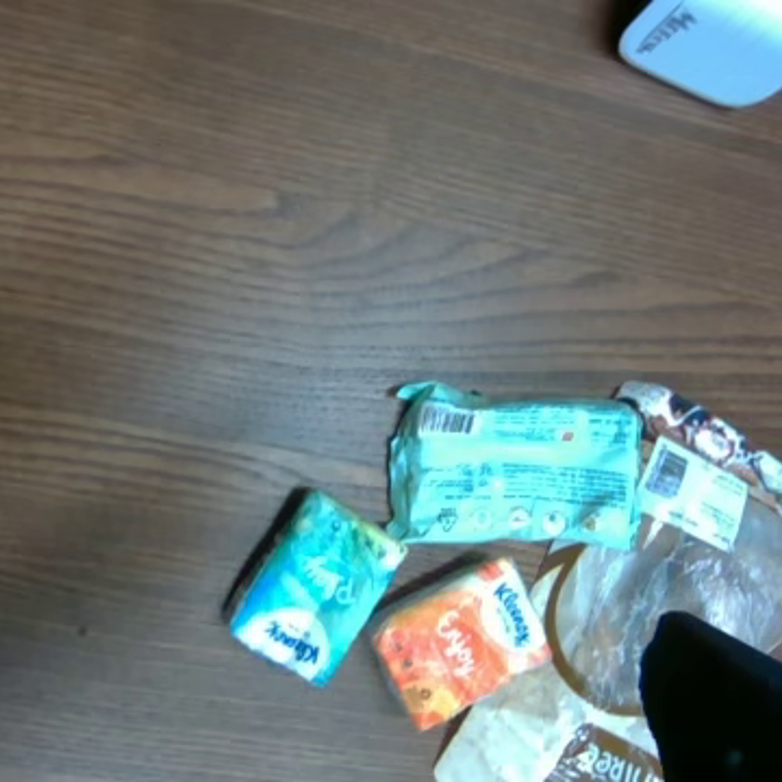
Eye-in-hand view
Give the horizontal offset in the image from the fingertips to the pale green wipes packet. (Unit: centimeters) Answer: Something like 9.9 cm to the right.
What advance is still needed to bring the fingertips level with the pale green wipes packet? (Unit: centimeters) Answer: Estimated 21.1 cm.
